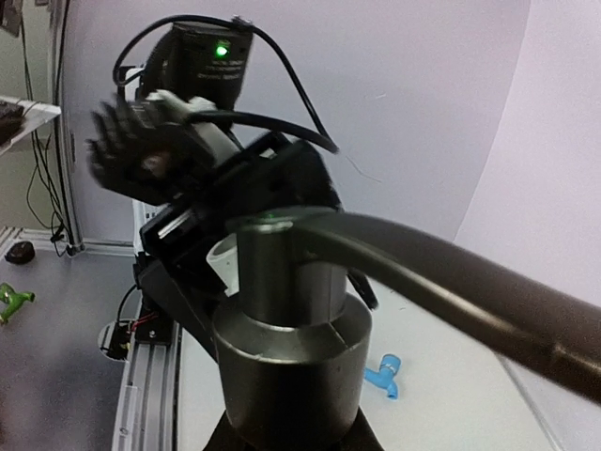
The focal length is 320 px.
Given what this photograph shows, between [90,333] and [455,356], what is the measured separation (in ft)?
2.52

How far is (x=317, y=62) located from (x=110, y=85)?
0.43m

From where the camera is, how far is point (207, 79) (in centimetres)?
18.0

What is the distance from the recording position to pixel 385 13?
1.833ft

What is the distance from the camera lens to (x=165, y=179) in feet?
0.41

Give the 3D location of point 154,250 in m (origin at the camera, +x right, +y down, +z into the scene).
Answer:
(-0.075, 0.013, 0.163)

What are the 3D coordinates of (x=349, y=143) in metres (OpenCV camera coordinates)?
(0.126, -0.187, 0.705)

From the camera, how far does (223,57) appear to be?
0.570 feet

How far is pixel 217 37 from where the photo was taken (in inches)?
6.47

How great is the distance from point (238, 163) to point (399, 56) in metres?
0.62

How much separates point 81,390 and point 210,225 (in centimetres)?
47.5

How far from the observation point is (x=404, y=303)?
77.7 centimetres

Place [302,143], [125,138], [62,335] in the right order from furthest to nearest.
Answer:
[62,335], [302,143], [125,138]

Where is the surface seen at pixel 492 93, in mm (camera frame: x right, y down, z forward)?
(522, -349, 691)

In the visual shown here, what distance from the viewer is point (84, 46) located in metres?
0.48

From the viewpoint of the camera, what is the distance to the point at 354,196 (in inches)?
30.78

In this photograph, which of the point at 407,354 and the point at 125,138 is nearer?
the point at 125,138

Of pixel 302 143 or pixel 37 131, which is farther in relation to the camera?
pixel 37 131

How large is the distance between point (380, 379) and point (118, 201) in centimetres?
67.8

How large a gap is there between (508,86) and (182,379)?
101.8 cm

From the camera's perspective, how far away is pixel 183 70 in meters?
0.18

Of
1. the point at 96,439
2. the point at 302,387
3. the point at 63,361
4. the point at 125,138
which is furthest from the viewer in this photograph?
the point at 63,361

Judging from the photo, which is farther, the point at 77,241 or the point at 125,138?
the point at 77,241
